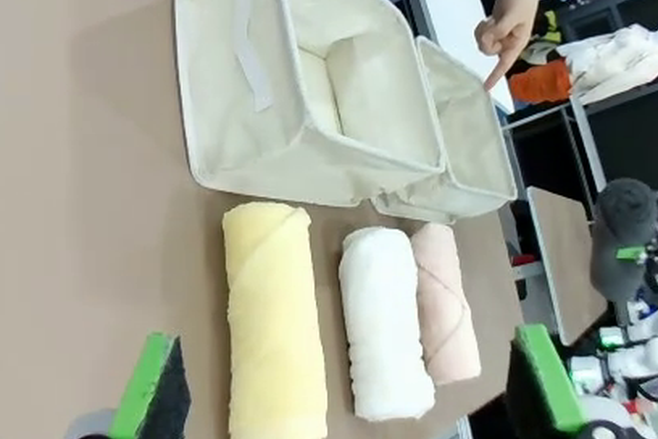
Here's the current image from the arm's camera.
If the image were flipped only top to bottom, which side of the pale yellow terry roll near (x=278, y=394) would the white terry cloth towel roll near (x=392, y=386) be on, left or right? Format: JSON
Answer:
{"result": "right"}
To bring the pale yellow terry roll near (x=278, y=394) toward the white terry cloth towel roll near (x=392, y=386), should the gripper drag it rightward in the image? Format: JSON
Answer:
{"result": "yes"}
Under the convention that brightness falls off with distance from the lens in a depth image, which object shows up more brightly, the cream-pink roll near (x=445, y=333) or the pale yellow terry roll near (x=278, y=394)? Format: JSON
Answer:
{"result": "the pale yellow terry roll"}
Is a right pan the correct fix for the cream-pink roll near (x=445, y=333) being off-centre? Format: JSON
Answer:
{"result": "yes"}
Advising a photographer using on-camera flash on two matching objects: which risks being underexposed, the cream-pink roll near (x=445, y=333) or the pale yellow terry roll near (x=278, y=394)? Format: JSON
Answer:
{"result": "the cream-pink roll"}
